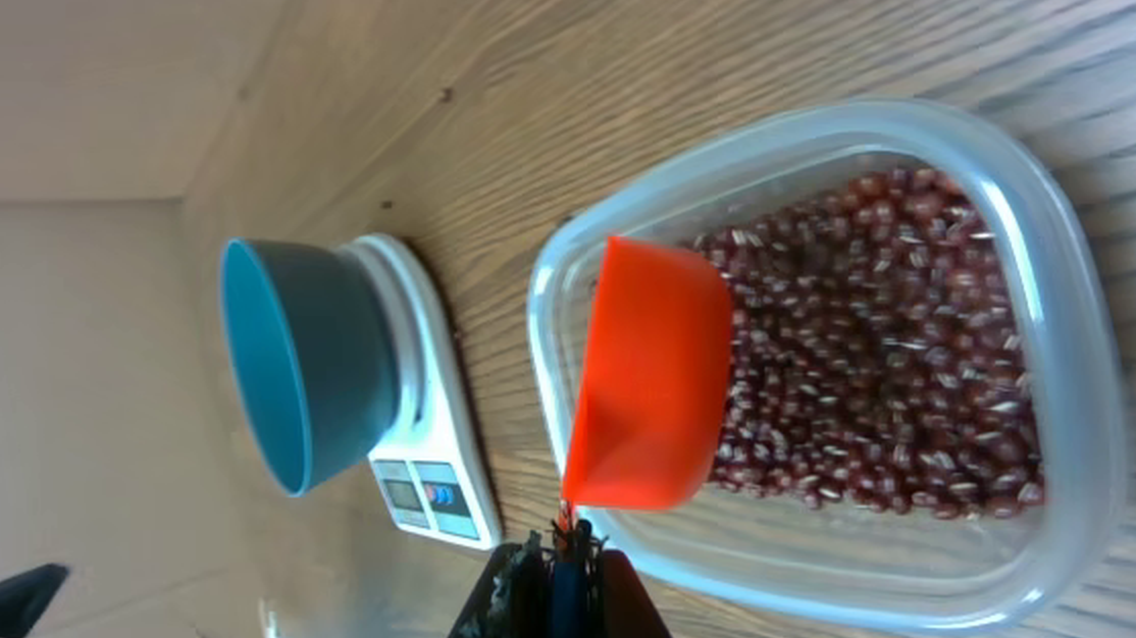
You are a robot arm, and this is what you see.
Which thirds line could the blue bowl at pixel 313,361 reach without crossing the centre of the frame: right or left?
left
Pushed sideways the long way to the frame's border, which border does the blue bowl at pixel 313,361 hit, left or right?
right
